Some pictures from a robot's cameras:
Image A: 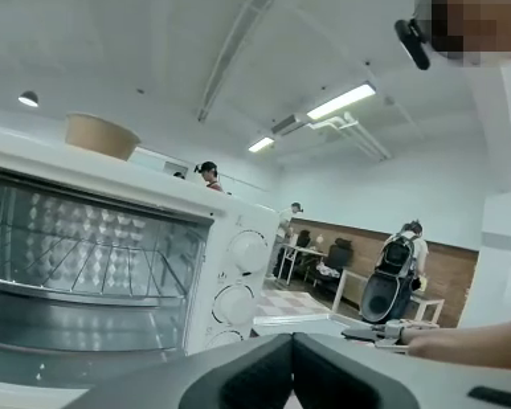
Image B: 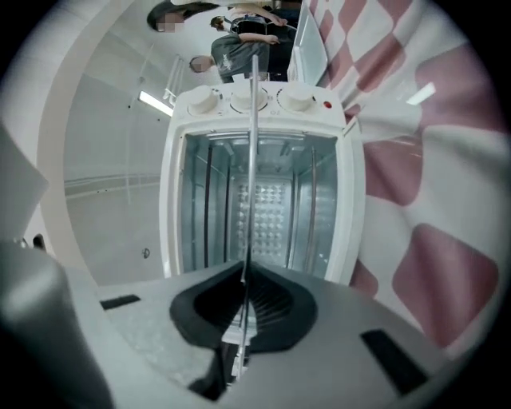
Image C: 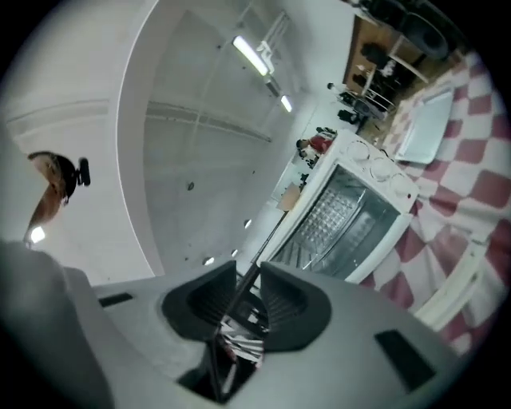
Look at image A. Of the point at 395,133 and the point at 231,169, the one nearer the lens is the point at 395,133.
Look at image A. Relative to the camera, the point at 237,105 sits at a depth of 4.48m.
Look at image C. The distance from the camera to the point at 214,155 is 3.30m.
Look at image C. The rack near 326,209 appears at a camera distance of 0.46m.
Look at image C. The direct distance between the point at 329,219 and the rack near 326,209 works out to 0.05m.
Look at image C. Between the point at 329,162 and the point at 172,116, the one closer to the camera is the point at 329,162.
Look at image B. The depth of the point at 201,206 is 0.22m.
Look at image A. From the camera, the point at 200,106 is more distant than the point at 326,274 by 1.78m.
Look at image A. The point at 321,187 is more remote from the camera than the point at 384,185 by 1.48m.
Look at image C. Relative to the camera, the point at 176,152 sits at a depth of 2.27m.
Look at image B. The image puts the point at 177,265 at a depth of 0.15m.
